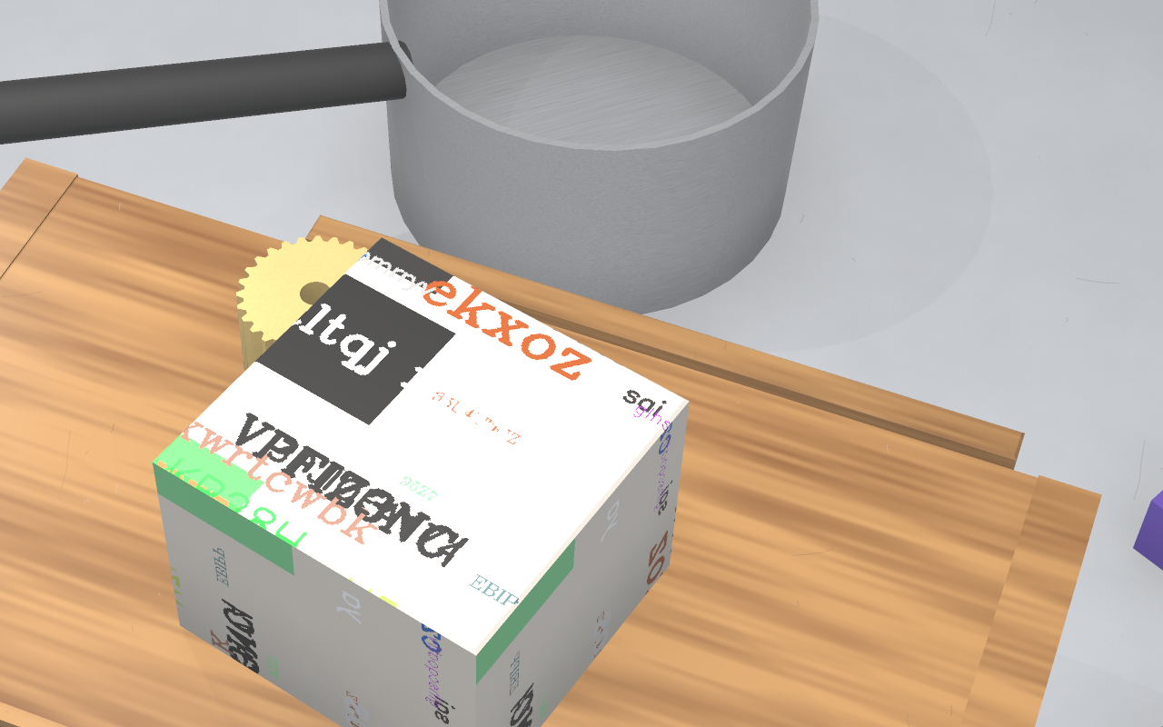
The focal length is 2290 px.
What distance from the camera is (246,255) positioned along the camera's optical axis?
1.958 feet

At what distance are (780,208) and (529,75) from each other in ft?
0.43

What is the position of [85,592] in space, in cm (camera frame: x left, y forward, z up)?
(11.4, 52.7, -5.3)

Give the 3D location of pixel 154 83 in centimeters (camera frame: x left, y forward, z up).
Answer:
(15.3, 81.8, 10.0)

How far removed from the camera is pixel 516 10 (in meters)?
0.98

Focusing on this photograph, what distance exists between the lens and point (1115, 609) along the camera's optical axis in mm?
823

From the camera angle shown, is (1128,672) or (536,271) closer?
(1128,672)

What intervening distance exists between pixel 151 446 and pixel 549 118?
1.447 ft

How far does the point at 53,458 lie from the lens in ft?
1.81

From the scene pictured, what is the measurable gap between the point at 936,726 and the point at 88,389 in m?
0.22

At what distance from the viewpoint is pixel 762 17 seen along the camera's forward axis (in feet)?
3.10

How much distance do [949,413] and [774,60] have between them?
0.834ft

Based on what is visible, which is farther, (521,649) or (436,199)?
(436,199)

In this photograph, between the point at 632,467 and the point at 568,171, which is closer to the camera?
the point at 632,467

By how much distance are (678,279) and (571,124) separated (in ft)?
0.35

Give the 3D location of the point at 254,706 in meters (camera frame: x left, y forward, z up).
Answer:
(0.073, 0.509, -0.076)

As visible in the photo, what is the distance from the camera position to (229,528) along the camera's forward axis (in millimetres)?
474

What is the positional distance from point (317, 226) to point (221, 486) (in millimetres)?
318

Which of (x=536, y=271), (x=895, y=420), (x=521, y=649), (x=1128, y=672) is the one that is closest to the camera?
(x=521, y=649)

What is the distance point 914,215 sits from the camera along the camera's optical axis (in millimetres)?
946

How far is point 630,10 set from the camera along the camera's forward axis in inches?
38.99

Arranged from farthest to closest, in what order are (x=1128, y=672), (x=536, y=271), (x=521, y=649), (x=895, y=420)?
(x=536, y=271), (x=1128, y=672), (x=895, y=420), (x=521, y=649)

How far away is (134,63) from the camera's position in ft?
3.24
